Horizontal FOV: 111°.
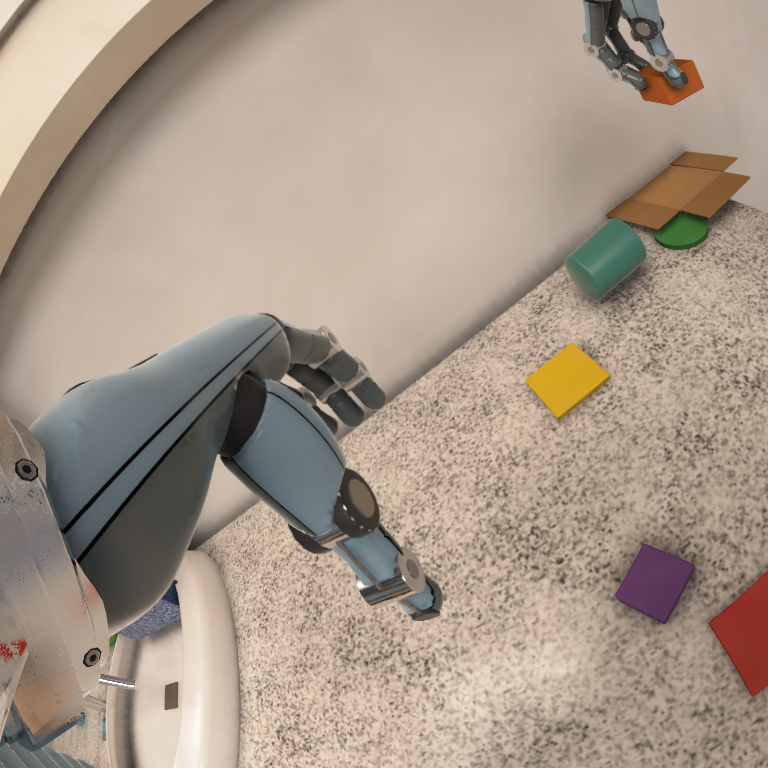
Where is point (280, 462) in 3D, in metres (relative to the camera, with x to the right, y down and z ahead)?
(-0.028, 0.021, 0.104)

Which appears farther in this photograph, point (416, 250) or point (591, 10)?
point (416, 250)

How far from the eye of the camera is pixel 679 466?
293 mm

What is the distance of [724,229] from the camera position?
1.257ft

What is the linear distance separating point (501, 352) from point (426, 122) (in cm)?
33.6

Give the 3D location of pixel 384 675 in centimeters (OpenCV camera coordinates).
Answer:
(0.1, 31.2, 34.6)

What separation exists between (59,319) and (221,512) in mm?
490

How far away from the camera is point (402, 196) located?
0.495 m

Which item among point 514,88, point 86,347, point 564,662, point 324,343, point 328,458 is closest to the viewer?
point 328,458

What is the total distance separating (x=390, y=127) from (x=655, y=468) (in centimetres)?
49.8

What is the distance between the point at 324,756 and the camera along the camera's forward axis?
0.998 feet

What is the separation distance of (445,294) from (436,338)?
76 millimetres

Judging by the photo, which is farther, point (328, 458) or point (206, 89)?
point (206, 89)

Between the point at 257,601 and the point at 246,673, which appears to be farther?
the point at 257,601

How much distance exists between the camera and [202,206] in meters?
0.443

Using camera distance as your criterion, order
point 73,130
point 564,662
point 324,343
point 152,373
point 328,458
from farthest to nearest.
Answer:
1. point 73,130
2. point 564,662
3. point 324,343
4. point 328,458
5. point 152,373

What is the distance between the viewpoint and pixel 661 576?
229 mm

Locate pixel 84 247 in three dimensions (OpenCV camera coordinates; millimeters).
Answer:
(-419, -191, 422)

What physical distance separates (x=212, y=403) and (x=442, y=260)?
0.523 metres

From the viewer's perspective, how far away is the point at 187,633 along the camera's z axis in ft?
1.577

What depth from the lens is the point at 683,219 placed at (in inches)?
17.16

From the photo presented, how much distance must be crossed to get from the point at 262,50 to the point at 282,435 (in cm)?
50.2

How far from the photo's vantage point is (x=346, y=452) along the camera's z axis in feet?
2.068
